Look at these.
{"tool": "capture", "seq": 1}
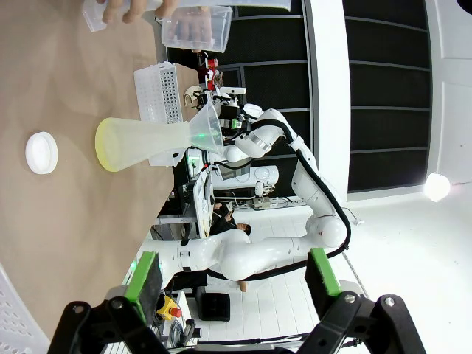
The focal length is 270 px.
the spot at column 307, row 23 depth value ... 3.85 m
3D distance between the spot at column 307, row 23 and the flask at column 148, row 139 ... 4.52 m
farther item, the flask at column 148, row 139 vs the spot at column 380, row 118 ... The spot at column 380, row 118
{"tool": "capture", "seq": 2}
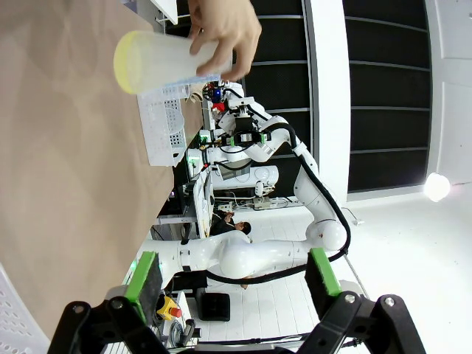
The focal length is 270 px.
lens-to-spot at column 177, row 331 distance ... 0.98 m
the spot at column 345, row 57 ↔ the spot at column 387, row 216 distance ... 2.89 m
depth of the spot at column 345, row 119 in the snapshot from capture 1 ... 4.29 m
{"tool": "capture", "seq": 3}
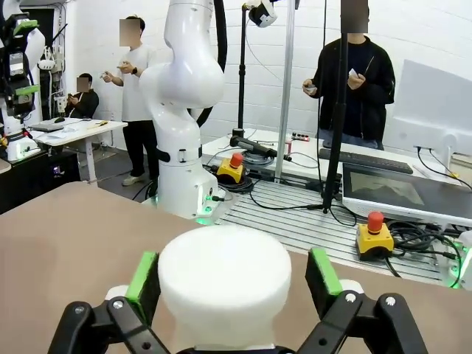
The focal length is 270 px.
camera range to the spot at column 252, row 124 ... 2.70 m
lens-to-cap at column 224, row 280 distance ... 0.09 m
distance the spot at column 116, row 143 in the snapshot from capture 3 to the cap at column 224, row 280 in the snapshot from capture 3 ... 4.13 m
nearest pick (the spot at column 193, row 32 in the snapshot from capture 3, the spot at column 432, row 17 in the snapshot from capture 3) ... The spot at column 193, row 32 in the snapshot from capture 3
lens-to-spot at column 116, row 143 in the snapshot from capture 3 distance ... 3.76 m
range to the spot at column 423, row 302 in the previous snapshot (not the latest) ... 2.44 m
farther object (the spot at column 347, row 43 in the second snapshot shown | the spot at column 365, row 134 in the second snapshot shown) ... The spot at column 365, row 134 in the second snapshot shown
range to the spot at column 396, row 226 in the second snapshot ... 3.95 m
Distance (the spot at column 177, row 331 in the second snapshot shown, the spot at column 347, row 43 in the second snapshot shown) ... 4.61 m
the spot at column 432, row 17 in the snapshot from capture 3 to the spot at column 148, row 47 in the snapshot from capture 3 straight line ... 2.68 m
